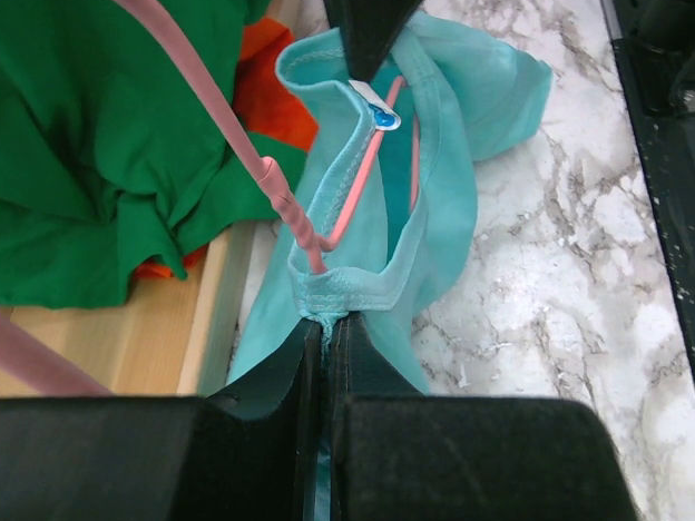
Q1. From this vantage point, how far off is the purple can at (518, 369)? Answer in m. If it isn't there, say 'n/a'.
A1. n/a

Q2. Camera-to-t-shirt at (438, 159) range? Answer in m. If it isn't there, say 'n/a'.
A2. 0.250 m

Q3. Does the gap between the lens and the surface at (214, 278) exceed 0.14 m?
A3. yes

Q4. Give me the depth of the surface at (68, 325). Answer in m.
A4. 0.401 m

